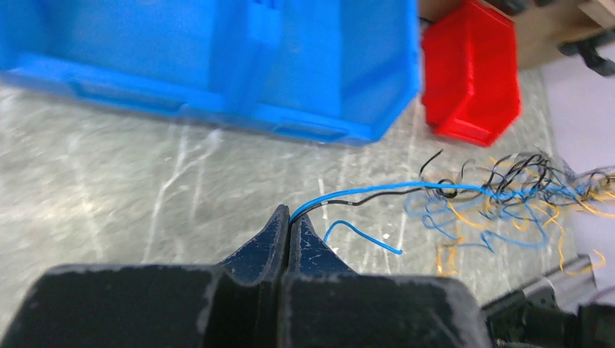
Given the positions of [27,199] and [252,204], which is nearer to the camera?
[27,199]

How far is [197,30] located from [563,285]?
0.748 m

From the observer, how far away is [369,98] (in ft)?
1.075

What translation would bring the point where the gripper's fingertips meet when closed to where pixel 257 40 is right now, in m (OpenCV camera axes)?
(-0.027, -0.108, 0.059)

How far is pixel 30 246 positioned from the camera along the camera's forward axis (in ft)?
0.730

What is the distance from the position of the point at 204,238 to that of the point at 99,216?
8.4 cm

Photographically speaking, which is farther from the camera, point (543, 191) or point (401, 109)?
point (543, 191)

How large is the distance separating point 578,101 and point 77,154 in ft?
2.816

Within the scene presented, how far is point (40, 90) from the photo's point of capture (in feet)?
0.703

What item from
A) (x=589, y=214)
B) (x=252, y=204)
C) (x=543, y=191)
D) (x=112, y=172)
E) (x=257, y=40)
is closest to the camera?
(x=257, y=40)

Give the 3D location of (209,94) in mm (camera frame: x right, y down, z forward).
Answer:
(-75, -64, 244)

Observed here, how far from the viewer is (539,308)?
19.14 inches

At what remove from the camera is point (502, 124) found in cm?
45.2

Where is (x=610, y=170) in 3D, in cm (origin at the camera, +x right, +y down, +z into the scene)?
(60.0, -1.2, 61.2)

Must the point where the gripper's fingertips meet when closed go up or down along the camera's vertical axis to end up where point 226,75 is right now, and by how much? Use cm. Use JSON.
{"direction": "up", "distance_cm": 9.6}

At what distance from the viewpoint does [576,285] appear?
61.5 centimetres

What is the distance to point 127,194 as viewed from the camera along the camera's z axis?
10.10 inches

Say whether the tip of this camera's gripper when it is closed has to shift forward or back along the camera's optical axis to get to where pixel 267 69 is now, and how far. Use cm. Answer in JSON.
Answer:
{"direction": "forward", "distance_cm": 7.8}

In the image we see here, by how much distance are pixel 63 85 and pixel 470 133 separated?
459 millimetres

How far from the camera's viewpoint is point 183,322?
1.20 inches

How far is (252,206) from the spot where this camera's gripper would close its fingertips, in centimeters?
16.7

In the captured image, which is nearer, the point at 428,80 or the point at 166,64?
the point at 166,64

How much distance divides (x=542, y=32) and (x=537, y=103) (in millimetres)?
210

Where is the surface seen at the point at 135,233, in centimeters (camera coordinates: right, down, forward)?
(-14.1, 4.8, 25.6)

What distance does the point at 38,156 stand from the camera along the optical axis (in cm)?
23.1

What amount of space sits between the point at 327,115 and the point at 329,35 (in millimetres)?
103

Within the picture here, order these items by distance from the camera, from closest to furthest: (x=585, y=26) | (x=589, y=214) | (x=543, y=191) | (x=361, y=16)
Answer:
(x=361, y=16), (x=585, y=26), (x=543, y=191), (x=589, y=214)
